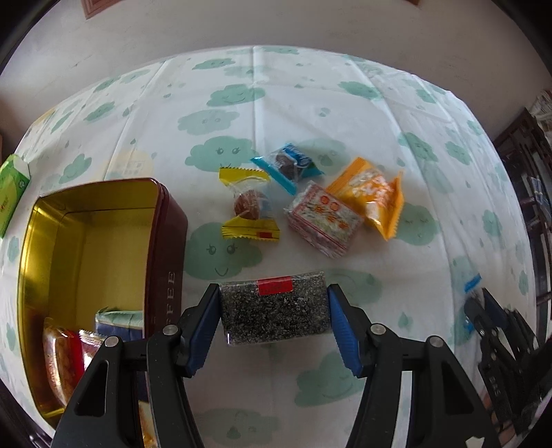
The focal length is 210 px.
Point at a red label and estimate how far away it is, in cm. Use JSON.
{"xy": [276, 285], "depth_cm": 10.7}
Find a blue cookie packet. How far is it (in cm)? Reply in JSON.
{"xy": [286, 165], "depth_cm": 15.5}
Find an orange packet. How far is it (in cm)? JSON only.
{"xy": [378, 200], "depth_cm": 14.3}
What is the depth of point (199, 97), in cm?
21.1
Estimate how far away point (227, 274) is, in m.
0.148
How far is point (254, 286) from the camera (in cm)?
10.7
